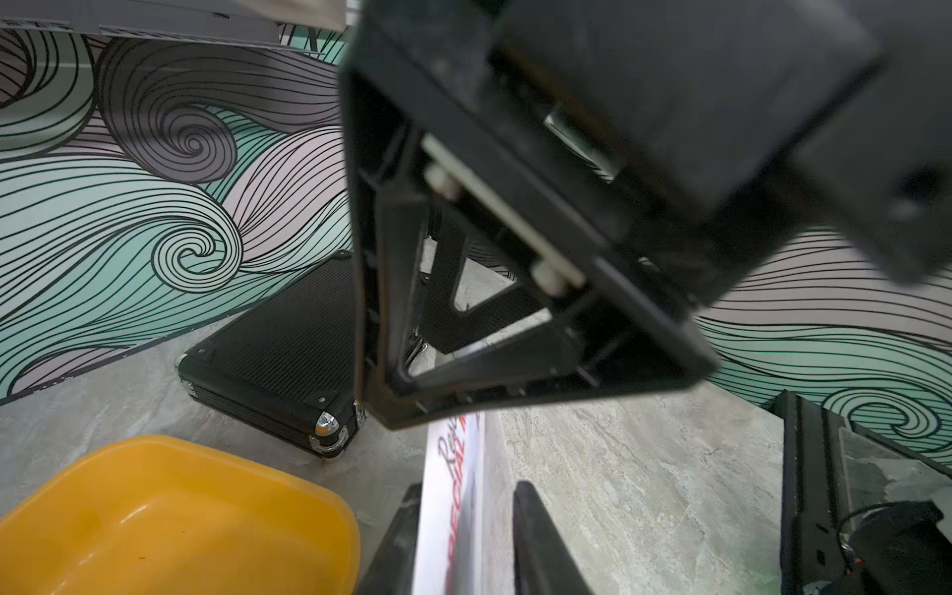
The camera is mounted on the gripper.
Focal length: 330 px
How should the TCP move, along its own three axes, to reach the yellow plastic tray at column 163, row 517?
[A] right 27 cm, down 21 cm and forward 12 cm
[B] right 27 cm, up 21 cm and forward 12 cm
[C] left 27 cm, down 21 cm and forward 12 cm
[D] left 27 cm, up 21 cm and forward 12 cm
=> C
